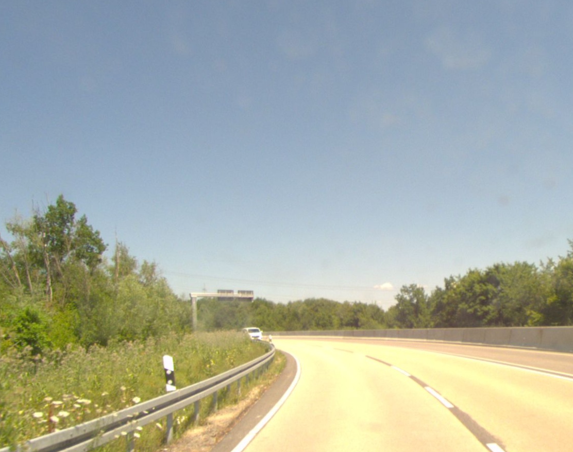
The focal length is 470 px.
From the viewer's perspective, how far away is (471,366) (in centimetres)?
1541

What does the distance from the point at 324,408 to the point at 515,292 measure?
118 feet

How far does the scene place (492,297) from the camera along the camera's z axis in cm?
4623

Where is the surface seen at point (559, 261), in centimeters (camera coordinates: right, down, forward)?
(2712, 293, 4235)

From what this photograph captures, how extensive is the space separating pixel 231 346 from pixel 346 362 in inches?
219

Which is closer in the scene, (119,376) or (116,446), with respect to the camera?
(116,446)

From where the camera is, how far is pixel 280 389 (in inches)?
533

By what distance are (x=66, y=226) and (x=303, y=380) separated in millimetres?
34369

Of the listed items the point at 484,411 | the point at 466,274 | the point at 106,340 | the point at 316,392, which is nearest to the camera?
the point at 484,411

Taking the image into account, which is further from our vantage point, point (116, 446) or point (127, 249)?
point (127, 249)

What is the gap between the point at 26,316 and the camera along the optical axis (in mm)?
22025

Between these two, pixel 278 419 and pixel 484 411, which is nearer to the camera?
pixel 484 411

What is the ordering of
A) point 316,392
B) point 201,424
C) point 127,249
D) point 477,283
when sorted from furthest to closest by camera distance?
point 127,249 > point 477,283 > point 316,392 > point 201,424

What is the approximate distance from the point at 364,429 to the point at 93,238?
133 ft

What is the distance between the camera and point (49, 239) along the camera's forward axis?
142 ft

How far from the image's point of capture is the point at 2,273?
39.8 meters

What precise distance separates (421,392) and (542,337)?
13548 millimetres

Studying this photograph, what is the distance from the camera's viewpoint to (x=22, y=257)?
43.5m

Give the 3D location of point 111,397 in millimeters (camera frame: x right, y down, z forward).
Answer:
(-3300, 3405, 9778)

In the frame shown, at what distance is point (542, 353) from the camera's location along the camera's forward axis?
18870 millimetres

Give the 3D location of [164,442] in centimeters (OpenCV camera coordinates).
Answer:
(-188, 342, 756)

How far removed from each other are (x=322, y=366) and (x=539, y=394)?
41.6 feet

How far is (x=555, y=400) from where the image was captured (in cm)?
793
